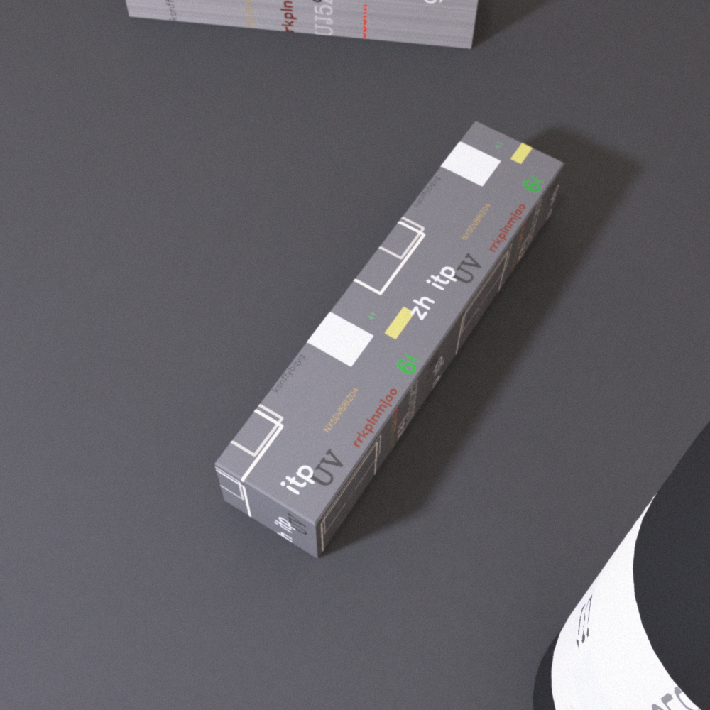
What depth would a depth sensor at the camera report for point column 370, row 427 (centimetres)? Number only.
39.0

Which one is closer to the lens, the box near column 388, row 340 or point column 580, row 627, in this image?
point column 580, row 627

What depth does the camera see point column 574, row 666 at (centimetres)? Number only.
30.9

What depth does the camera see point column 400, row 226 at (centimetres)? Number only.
43.5

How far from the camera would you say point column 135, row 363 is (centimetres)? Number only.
44.6

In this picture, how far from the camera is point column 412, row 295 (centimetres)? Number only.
41.8

